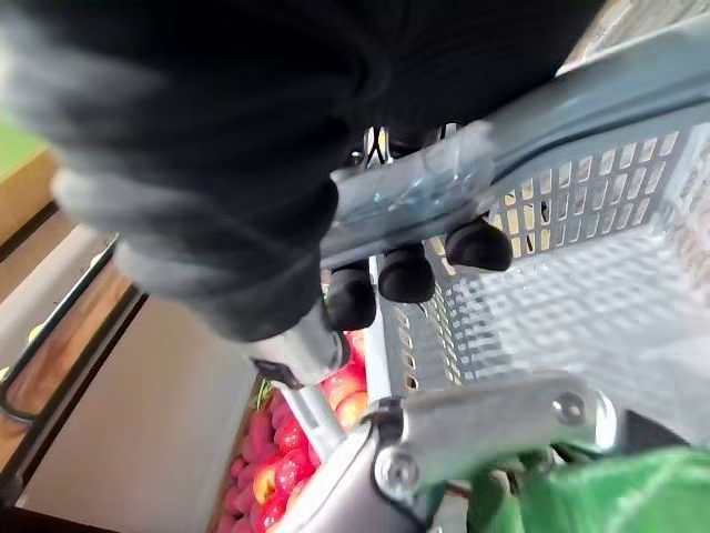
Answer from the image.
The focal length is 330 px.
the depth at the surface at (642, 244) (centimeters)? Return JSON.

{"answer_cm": 30.8}

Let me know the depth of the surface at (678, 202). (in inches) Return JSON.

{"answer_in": 10.9}

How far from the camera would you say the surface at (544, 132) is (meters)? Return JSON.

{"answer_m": 0.081}

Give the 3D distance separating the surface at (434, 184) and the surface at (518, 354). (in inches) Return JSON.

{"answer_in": 11.0}

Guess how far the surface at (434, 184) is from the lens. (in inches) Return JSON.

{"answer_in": 3.6}

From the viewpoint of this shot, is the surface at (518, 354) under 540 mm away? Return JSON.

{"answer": true}

